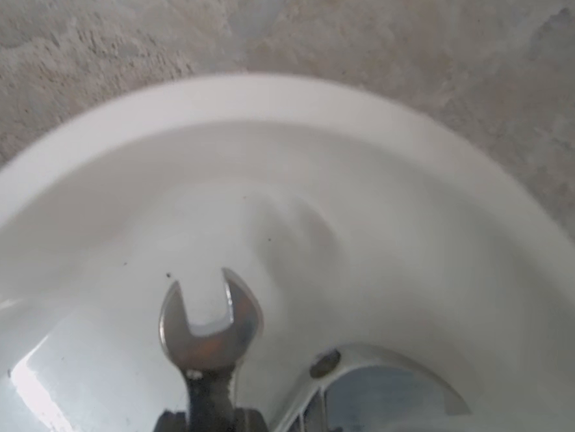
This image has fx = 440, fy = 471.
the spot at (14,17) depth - 11.1 centimeters
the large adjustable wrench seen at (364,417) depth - 11.5 centimeters
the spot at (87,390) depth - 11.3 centimeters
